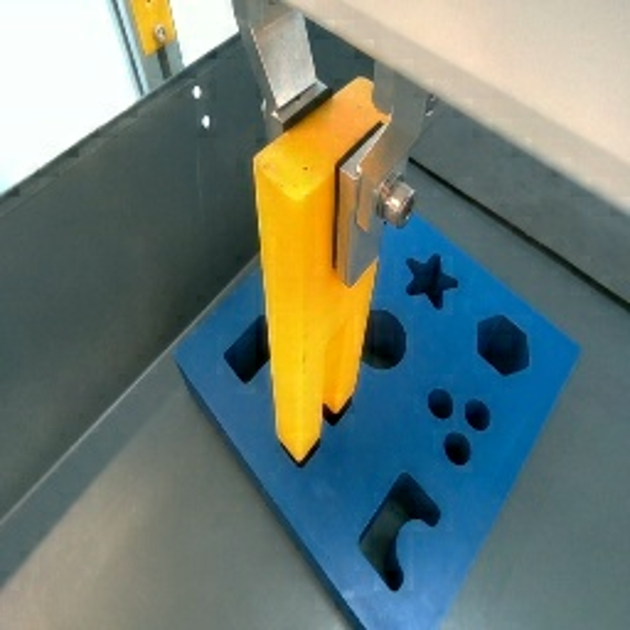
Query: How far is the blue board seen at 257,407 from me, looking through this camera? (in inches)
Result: 11.0
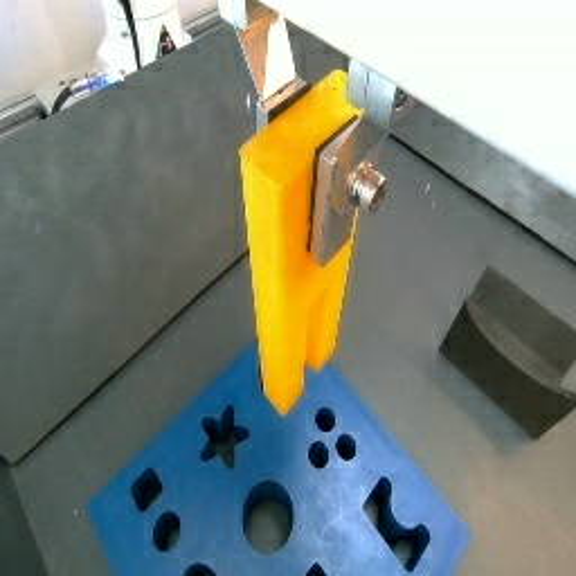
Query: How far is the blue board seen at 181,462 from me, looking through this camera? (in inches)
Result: 12.2
